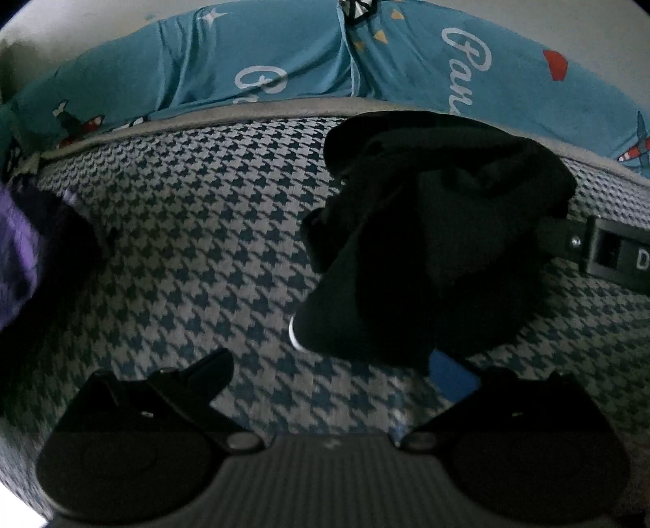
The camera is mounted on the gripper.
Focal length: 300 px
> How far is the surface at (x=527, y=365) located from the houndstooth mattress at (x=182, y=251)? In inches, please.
11.5 inches
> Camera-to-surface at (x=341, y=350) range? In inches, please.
6.7 inches
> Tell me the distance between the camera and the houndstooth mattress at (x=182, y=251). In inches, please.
9.3 inches
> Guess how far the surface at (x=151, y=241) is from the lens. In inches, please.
9.5 inches
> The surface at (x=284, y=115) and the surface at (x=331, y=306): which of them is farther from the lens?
the surface at (x=284, y=115)
